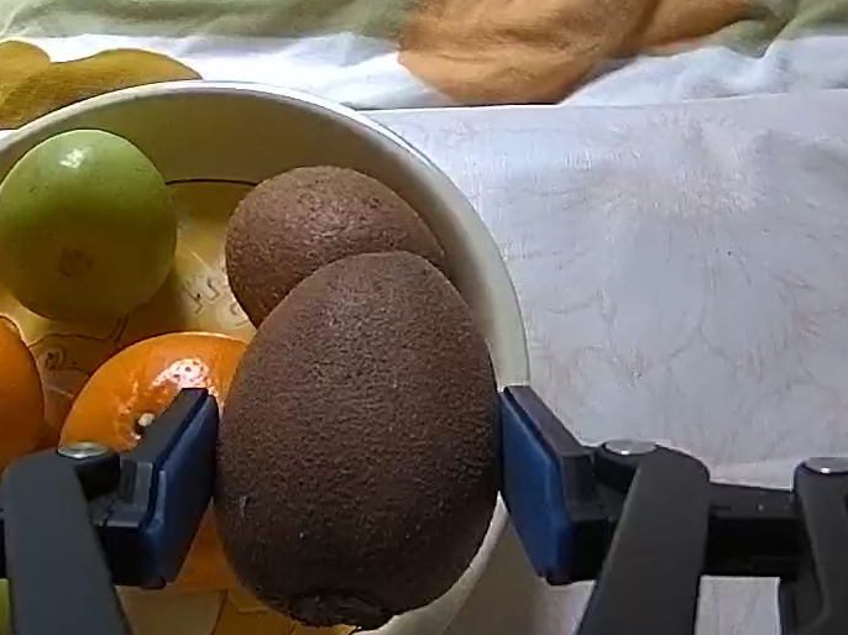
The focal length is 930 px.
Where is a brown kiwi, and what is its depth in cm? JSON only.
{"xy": [359, 435], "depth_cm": 12.1}
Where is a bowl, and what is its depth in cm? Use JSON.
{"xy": [214, 140], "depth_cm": 28.2}
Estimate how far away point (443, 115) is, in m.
0.325
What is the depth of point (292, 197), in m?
0.235
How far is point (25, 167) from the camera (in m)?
0.247
